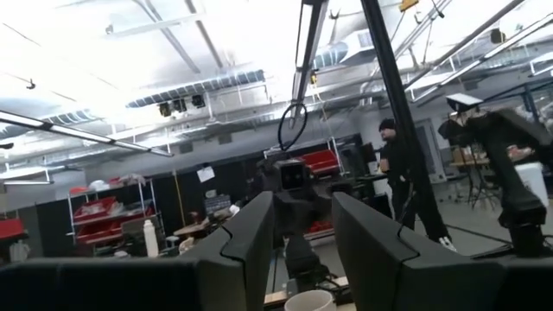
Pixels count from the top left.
Operator: What's the camera's distance to the spot at pixel (137, 99)?
Robot: Close to 13.1 ft.
Operator: Estimate how far from the lens the spot at pixel (60, 33) is.
Robot: 9.4 ft or so.
Operator: Please tell me the depth of the spot at pixel (211, 25) as seen from the camera.
Robot: It's roughly 10.5 ft from the lens.
Operator: Could you check if the spot at pixel (144, 206) is closer to the camera than 20 ft? True or false?
Robot: true
Operator: Compute the depth of the spot at pixel (238, 173) in camera coordinates.
Robot: The depth is 16.3 ft.
Operator: For this image, determine the depth of the spot at pixel (437, 19).
Robot: It's roughly 12.6 ft from the lens.
Operator: What is the depth value of the spot at pixel (64, 89)?
Robot: The spot at pixel (64, 89) sits about 11.5 ft away.
